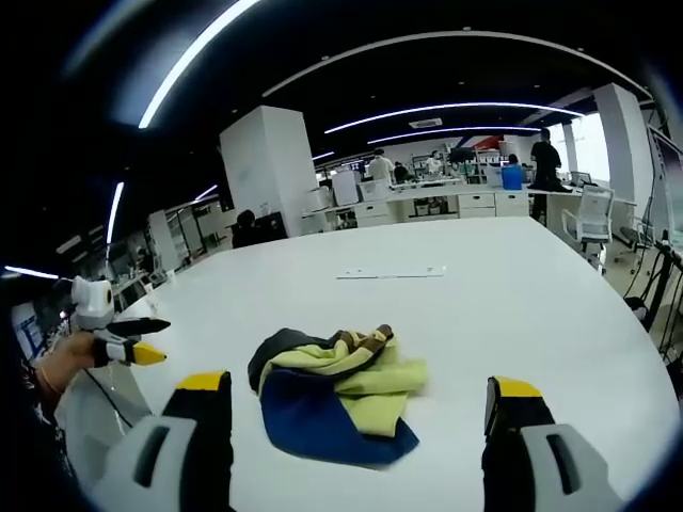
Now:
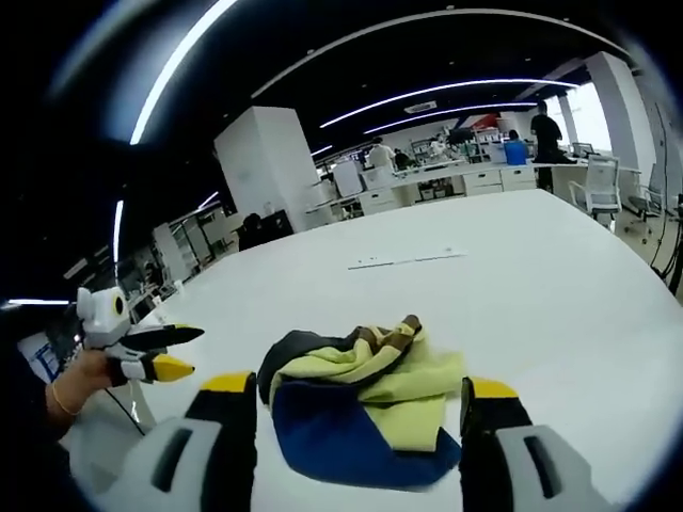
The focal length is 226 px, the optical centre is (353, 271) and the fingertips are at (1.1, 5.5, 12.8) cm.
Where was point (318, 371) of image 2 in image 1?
[303, 363]
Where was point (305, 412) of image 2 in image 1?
[290, 396]
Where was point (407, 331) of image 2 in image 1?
[380, 337]
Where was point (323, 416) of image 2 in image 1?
[305, 401]
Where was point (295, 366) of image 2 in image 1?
[283, 357]
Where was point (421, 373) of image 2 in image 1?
[389, 373]
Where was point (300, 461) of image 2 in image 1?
[283, 439]
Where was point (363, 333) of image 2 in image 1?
[343, 335]
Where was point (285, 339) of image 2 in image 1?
[276, 335]
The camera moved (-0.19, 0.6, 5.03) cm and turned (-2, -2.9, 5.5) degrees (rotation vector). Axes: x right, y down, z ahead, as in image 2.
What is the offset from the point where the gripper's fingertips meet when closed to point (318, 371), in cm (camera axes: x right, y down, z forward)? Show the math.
Same point in image 1: (303, 363)
Lens distortion: too large to triangulate
Depth ≈ 22.1 cm
Right of the camera ≈ -3.7 cm
Down from the camera ≈ 10.5 cm
From the fingertips = (right, down, depth) − fingertips = (-3.7, 10.5, 22.1) − (1.1, 5.5, 12.8) = (-4.8, 5.0, 9.3) cm
Between the fingers? no
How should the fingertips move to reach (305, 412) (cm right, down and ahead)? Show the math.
Same point in image 1: (290, 396)
Lens distortion: large, but it has little effect on this depth
With the camera's turn undone = (290, 396) rotated by (2, 2.9, -5.5) degrees = (315, 389)
Shift in y = 389 − 412 = -23 px
Pixels from centre = 389 − 271 = 118 px
Depth = (focal length × move down − pixels from centre × move ahead) ÷ shift = (226 × 0.6 − 118 × 5.03) ÷ (-23) = (135.6 − 593.54) ÷ (-23) = -457.94 ÷ (-23) = 19.9 cm
Right of the camera ≈ -5.0 cm
Down from the camera ≈ 14.7 cm
From the fingertips = (right, down, depth) − fingertips = (-5.0, 14.7, 19.9) − (1.1, 5.5, 12.8) = (-6.1, 9.2, 7.1) cm
Between the fingers? no
